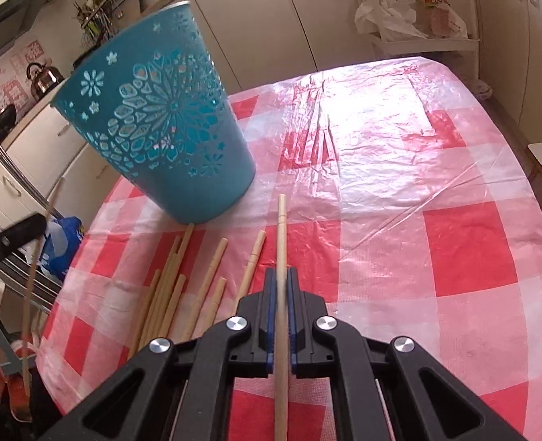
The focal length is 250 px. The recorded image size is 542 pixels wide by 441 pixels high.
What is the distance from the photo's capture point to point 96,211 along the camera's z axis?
1075 millimetres

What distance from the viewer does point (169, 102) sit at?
0.128 m

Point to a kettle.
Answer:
(43, 77)

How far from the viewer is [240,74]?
992 millimetres

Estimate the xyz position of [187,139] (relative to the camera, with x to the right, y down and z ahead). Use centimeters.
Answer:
(-5.6, -5.3, 15.0)

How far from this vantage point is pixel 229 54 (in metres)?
0.908

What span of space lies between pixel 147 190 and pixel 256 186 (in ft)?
0.301

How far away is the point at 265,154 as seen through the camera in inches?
9.14

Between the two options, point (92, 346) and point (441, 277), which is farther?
point (92, 346)

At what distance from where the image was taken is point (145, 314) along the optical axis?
17.0 cm

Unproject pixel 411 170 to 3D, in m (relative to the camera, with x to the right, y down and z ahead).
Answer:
(0.101, -0.036, 0.155)

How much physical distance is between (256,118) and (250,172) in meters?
0.110

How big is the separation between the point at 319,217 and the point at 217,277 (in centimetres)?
8.3

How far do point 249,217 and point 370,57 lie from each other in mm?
972

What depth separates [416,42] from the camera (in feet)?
1.596

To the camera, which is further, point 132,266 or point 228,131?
point 132,266

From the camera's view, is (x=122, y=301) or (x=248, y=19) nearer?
(x=122, y=301)

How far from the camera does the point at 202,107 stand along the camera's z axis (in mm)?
147
